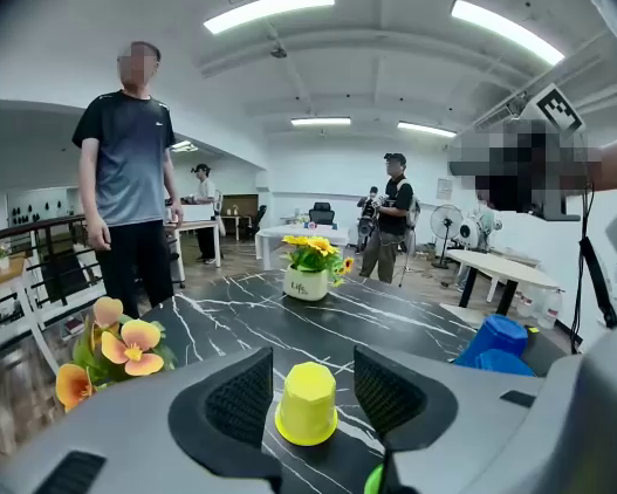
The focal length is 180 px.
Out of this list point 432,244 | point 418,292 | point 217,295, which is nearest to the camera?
point 217,295

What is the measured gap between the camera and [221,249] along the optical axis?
416.4 cm

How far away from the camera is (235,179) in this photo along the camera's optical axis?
5.53 metres

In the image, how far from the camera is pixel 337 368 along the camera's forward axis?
0.24 m

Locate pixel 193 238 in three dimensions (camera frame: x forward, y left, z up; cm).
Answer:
(540.2, 385.9, 35.1)

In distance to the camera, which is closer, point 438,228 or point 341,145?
point 438,228

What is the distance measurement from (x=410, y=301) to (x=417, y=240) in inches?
204.02

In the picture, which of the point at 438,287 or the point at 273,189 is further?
the point at 273,189

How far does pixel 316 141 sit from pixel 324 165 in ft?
2.57

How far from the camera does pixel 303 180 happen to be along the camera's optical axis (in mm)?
5174

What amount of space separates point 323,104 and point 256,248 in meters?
3.85

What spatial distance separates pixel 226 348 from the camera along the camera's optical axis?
0.863 feet

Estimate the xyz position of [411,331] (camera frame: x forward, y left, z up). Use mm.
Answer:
(337, -234, -189)

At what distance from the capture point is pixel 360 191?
16.002ft

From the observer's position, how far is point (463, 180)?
4.10 metres

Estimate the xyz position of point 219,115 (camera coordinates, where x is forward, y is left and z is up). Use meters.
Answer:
(3.007, 1.814, 2.731)

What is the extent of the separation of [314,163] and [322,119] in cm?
163.1

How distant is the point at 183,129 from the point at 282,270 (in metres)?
3.28

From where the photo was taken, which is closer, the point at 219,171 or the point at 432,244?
the point at 432,244

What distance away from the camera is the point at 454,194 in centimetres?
424.5

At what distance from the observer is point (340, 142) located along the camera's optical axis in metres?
4.70

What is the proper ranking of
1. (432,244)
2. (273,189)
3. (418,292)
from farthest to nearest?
(273,189)
(432,244)
(418,292)

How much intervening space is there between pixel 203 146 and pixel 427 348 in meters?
4.28
